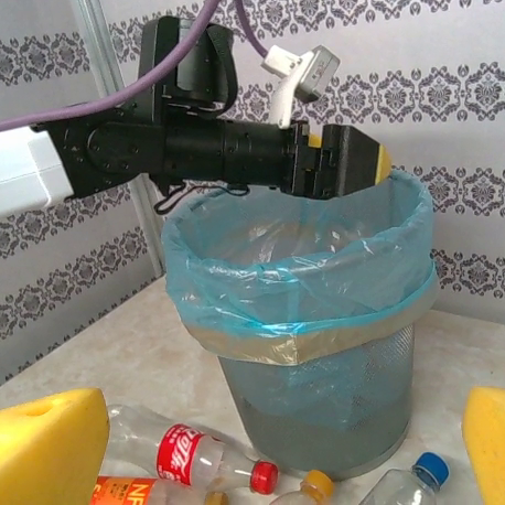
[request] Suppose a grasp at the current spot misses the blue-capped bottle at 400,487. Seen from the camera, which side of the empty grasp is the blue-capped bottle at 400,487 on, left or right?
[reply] right
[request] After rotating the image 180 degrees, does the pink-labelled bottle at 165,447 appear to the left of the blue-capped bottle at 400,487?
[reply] no
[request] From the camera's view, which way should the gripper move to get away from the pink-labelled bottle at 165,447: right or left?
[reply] right
